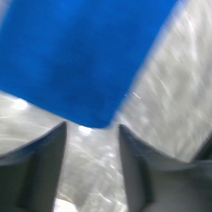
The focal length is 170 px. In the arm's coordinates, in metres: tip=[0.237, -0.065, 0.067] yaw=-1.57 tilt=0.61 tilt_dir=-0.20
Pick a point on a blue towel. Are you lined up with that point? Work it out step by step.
Blue towel: at (73, 57)
Going straight down, the gripper lands at: (88, 108)
Gap right in the picture ≈ -0.014 m
Gap up in the picture ≈ 0.058 m
Picture right, in the arm's axes = (cos(yaw), sin(yaw)) = (cos(-1.57), sin(-1.57)) = (0.001, -1.000)
Picture up, in the arm's axes = (-sin(yaw), cos(yaw)) = (1.000, 0.001)
Move = gap right × picture right + gap up × picture up = -0.014 × (0.001, -1.000) + 0.058 × (1.000, 0.001) = (0.058, 0.014) m
New position = tip + move = (0.237, -0.065) + (0.058, 0.014) = (0.295, -0.051) m
Length of the move = √(0.058² + 0.014²) = 0.060 m
Lined up (within 0.02 m)? 0.060 ≥ 0.02, so no
